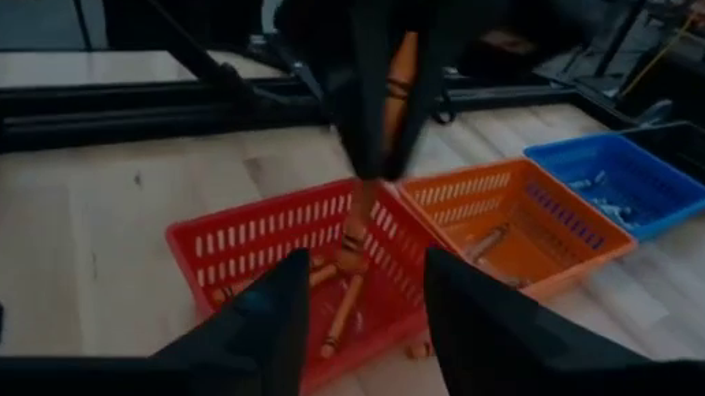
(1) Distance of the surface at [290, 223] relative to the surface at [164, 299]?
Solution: 0.092 m
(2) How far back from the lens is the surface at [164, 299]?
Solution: 0.270 m
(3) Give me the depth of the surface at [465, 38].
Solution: 0.188 m
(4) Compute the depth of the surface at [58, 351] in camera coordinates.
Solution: 0.229 m
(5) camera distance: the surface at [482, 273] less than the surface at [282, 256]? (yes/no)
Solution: yes
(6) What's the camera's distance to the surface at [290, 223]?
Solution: 0.297 m
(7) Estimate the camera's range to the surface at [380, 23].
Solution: 0.165 m
